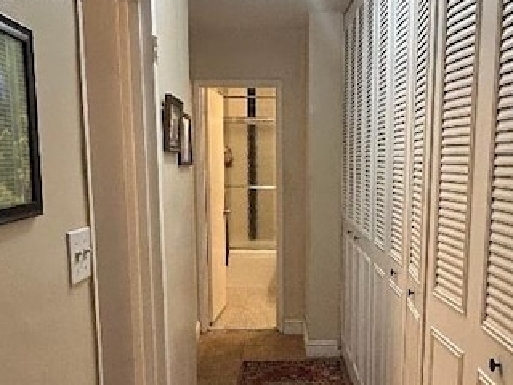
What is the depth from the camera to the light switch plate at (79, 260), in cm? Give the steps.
Edges: (78, 228), (82, 283)
True span across the view: about 12.3 cm
Apparent span = sqrt((82 - 78)^2 + (283 - 228)^2) = 55 px
Focal length: about 540 px
Depth = focal length * true span / apparent span = 540 * 12.3 / 55 = 120.8 cm
